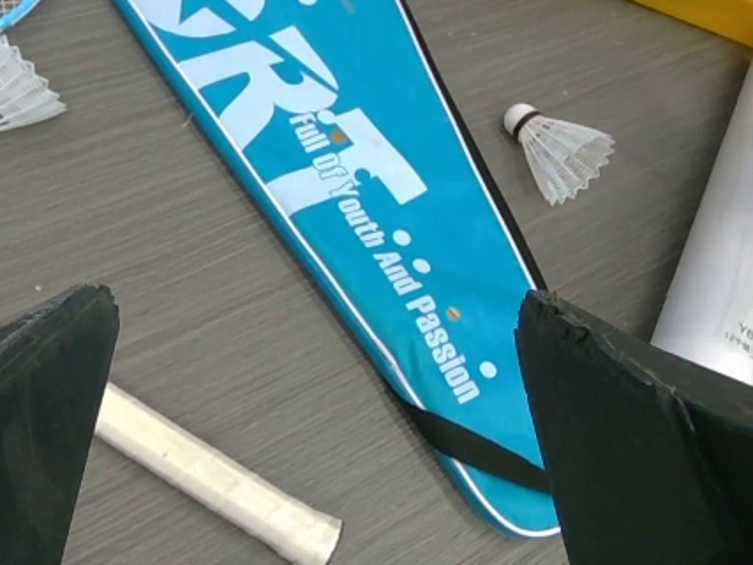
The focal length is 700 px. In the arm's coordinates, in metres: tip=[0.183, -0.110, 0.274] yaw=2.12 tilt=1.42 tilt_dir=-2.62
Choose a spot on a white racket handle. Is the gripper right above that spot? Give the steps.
White racket handle: pixel (302, 534)
Where the gripper would land: (231, 492)
Gap right in the image: about 0.037 m
Gap up in the image: about -0.019 m
Image right, in the arm's axes = (cos(yaw), sin(yaw)) = (cos(2.12), sin(2.12)) = (-0.522, 0.853)
Image up, in the arm's axes = (-sin(yaw), cos(yaw)) = (-0.853, -0.522)
Move = gap right * image right + gap up * image up = 0.037 * (-0.522, 0.853) + (-0.019) * (-0.853, -0.522) = (-0.003, 0.041) m
Target = tip + move = (0.183, -0.110) + (-0.003, 0.041) = (0.180, -0.069) m
Distance to move = sqrt((-0.003)^2 + 0.041^2) = 0.041 m
Lined up (within 0.02 m)? 0.041 >= 0.02, so no
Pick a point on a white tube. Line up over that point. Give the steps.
White tube: pixel (725, 292)
Where the gripper would land: (231, 492)
Gap right in the image: about 0.299 m
Gap up in the image: about 0.118 m
Image right, in the arm's axes = (cos(yaw), sin(yaw)) = (cos(2.12), sin(2.12)) = (-0.522, 0.853)
Image up, in the arm's axes = (-sin(yaw), cos(yaw)) = (-0.853, -0.522)
Move = gap right * image right + gap up * image up = 0.299 * (-0.522, 0.853) + 0.118 * (-0.853, -0.522) = (-0.257, 0.193) m
Target = tip + move = (0.183, -0.110) + (-0.257, 0.193) = (-0.074, 0.083) m
Distance to move = sqrt((-0.257)^2 + 0.193^2) = 0.321 m
Lined up before moving (within 0.02 m)? 0.321 >= 0.02, so no
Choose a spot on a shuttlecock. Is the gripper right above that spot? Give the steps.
Shuttlecock: pixel (4, 96)
Where the gripper would land: (231, 492)
Gap right in the image: about -0.155 m
Gap up in the image: about 0.222 m
Image right, in the arm's axes = (cos(yaw), sin(yaw)) = (cos(2.12), sin(2.12)) = (-0.522, 0.853)
Image up, in the arm's axes = (-sin(yaw), cos(yaw)) = (-0.853, -0.522)
Move = gap right * image right + gap up * image up = -0.155 * (-0.522, 0.853) + 0.222 * (-0.853, -0.522) = (-0.108, -0.248) m
Target = tip + move = (0.183, -0.110) + (-0.108, -0.248) = (0.075, -0.358) m
Distance to move = sqrt((-0.108)^2 + (-0.248)^2) = 0.270 m
Lined up (within 0.02 m)? 0.270 >= 0.02, so no
